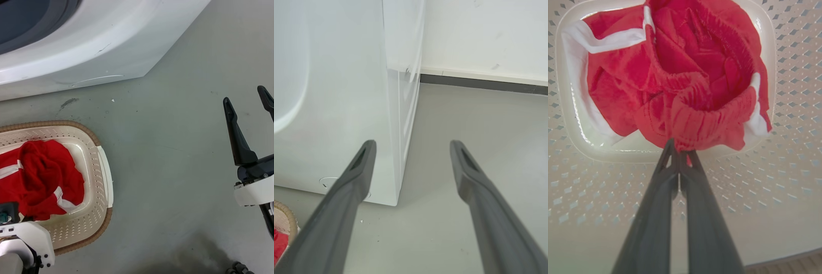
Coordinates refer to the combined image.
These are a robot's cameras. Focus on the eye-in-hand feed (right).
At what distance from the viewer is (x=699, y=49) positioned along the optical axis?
19.2 cm

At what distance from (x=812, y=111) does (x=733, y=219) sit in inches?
5.45

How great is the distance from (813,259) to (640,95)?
0.607 feet

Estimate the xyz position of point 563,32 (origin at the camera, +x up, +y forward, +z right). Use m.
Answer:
(0.108, 0.186, -0.126)

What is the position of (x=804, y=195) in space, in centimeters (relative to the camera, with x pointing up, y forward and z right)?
(-4.9, 15.7, 10.0)

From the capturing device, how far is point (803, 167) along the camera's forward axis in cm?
18.3

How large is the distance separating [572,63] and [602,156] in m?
0.109

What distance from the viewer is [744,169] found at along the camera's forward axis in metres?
0.220

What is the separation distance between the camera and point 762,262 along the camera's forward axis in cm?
11.3

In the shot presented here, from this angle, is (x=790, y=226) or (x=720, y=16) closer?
(x=790, y=226)

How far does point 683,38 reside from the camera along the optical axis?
191 mm

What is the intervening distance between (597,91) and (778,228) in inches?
8.25

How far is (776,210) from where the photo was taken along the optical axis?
0.152 metres

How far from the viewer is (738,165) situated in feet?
0.756

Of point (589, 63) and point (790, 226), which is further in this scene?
point (589, 63)

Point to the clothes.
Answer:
(685, 76)

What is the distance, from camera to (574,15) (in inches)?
7.42
